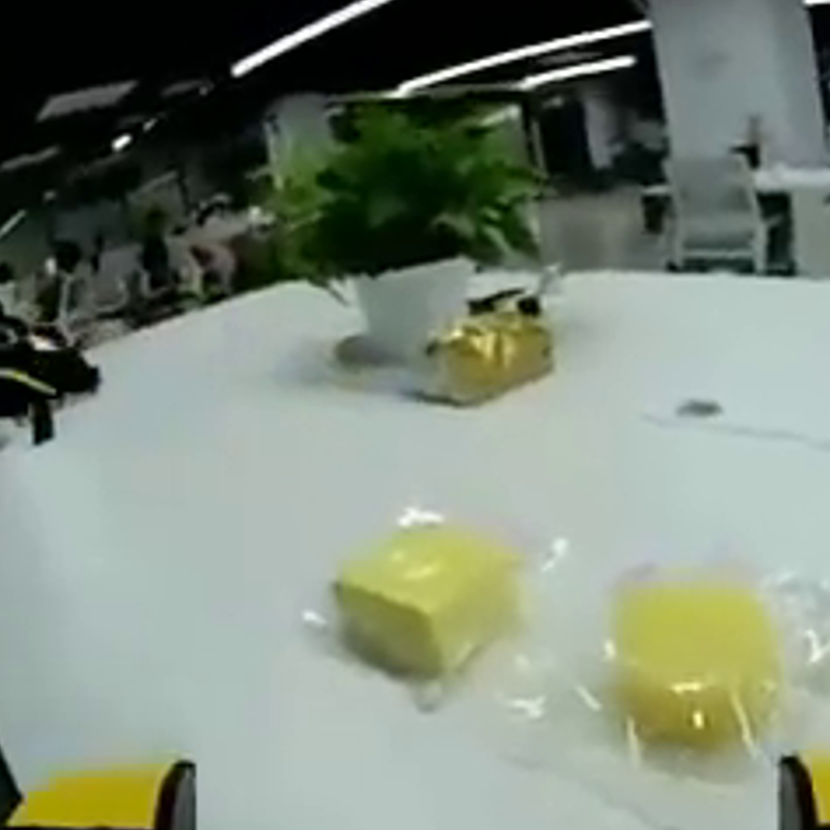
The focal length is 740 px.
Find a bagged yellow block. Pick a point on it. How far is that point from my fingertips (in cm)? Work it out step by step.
Where the fingertips would meet: at (542, 744), depth ≈ 12.8 cm
Bagged yellow block: at (425, 597), depth ≈ 37.1 cm
Forward = object depth - fingertip depth = 37.1 - 12.8 = 24.3 cm
Right of the fingertips ≈ -4.0 cm
Down from the fingertips ≈ 2.3 cm
Straight-line distance = √(forward² + right² + down²) = √(24.3² + (-4.0)² + 2.3²) = 24.7 cm
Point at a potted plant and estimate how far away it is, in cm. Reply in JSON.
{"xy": [418, 201], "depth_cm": 86.2}
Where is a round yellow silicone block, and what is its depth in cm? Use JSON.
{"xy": [698, 646], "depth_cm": 29.9}
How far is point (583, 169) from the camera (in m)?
5.24
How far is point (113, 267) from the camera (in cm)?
474.9
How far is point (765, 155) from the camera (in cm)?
480.5
